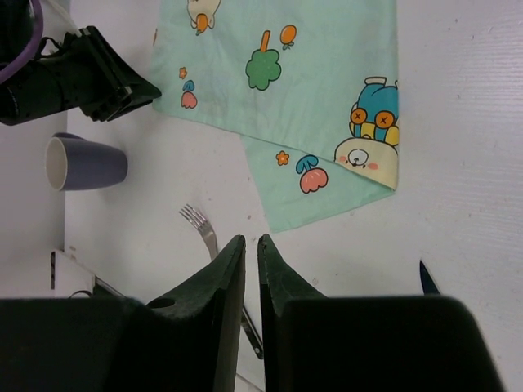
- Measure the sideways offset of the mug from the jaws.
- About 261 mm left.
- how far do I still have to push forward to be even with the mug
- I'd say 261 mm.
